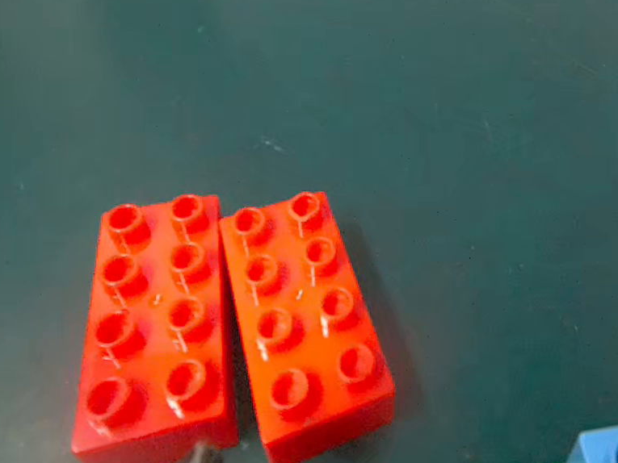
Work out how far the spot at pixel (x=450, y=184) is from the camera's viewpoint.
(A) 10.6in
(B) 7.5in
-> B
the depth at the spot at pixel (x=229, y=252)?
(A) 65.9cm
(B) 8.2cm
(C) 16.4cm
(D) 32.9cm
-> C
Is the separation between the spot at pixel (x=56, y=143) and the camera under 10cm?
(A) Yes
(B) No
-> B
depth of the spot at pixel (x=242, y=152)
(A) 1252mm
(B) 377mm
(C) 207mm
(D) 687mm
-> C
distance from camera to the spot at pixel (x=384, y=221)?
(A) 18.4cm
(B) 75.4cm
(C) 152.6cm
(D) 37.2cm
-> A
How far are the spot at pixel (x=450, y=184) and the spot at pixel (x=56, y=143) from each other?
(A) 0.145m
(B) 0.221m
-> A
